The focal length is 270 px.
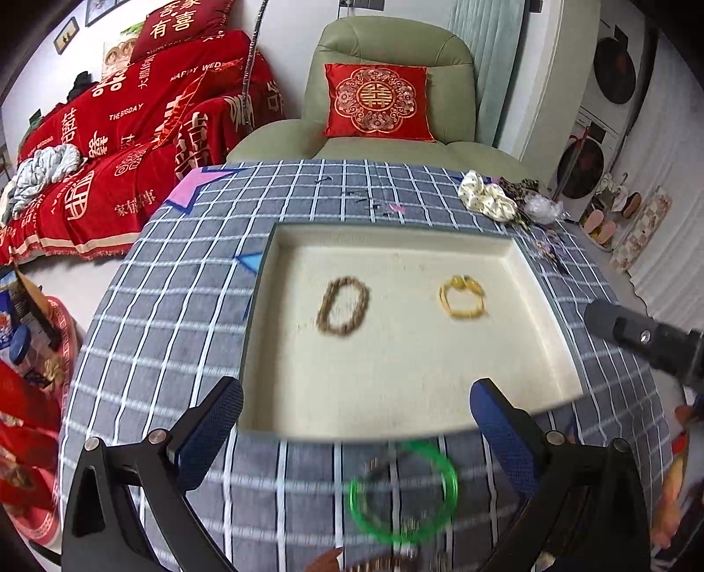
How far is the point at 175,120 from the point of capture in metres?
0.69

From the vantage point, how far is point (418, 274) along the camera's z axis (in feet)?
0.92

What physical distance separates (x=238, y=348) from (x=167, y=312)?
0.10 meters

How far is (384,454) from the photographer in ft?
0.56

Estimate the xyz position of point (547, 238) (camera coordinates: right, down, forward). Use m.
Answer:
(0.333, -0.109, 0.376)

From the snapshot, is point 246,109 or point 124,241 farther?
point 124,241

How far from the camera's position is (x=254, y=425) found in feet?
0.55

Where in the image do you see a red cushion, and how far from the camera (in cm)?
(379, 103), 80.7 cm

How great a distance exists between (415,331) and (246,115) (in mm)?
1002

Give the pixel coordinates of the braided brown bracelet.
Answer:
(343, 307)

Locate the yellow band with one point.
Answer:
(462, 299)

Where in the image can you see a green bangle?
(404, 493)

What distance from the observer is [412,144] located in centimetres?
82.2

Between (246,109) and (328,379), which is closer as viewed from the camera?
(328,379)

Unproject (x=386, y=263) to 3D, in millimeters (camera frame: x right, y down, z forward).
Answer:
(34, -40, 286)

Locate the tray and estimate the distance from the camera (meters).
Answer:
[546, 308], 0.240 meters

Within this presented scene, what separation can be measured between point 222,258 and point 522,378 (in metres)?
0.34

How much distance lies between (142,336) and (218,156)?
75.9cm

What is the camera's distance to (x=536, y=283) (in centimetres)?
25.6

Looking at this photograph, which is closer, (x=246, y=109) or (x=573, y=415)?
(x=573, y=415)

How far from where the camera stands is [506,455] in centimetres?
6.9

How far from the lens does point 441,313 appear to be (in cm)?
25.0
